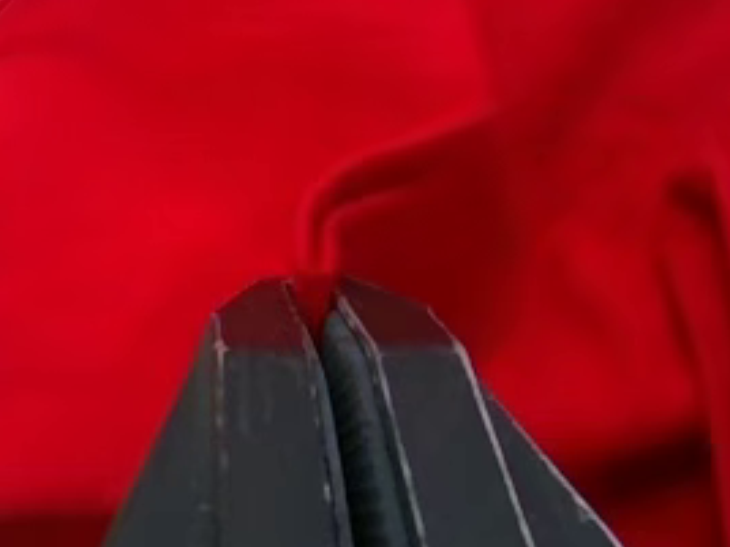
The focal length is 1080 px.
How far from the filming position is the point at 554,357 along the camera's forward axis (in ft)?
0.405

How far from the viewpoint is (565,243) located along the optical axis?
13.4 centimetres

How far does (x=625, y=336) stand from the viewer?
126mm

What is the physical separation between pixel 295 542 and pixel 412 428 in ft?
0.038

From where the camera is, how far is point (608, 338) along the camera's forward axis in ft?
0.412

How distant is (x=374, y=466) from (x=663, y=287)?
0.235 ft

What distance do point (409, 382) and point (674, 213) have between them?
0.075 m

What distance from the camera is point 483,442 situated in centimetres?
7.0

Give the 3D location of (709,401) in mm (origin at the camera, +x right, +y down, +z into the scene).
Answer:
(36, 14, 123)

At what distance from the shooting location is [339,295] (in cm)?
8.6

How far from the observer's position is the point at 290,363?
0.073 meters

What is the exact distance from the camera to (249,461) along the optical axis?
0.214ft

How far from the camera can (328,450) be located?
0.068m

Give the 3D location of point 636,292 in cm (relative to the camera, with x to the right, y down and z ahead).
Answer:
(3.0, 0.2, 13.0)

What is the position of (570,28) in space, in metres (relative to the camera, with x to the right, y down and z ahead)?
(0.028, -0.034, 0.153)
